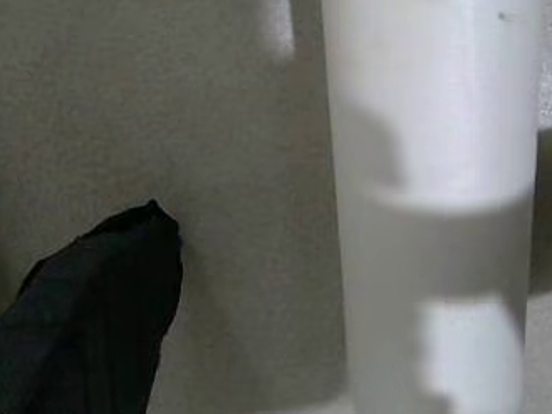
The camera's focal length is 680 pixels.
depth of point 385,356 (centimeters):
9.6
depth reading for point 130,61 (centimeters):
10.3
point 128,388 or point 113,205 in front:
point 128,388
